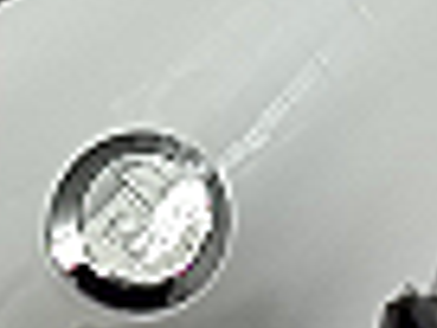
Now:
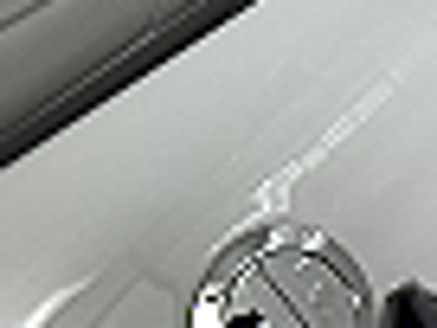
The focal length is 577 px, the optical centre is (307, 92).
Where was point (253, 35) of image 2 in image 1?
out of view
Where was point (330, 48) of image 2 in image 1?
out of view
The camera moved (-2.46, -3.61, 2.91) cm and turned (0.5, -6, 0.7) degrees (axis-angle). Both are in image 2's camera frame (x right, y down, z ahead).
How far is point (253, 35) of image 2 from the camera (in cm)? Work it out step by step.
Match in image 1: out of view, so can't triangulate
Depth by eye ≈ 21.6 cm
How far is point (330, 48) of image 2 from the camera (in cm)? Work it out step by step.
Match in image 1: out of view, so can't triangulate
Depth by eye ≈ 22.5 cm
